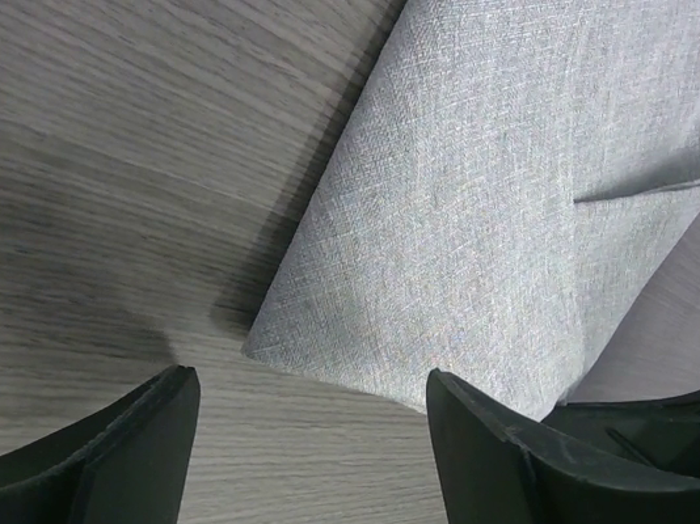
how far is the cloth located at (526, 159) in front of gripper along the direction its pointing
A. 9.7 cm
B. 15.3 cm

A

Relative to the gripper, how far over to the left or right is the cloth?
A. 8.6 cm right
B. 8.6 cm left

A

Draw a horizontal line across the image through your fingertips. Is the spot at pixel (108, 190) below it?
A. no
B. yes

A

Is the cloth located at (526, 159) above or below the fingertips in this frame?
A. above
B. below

A

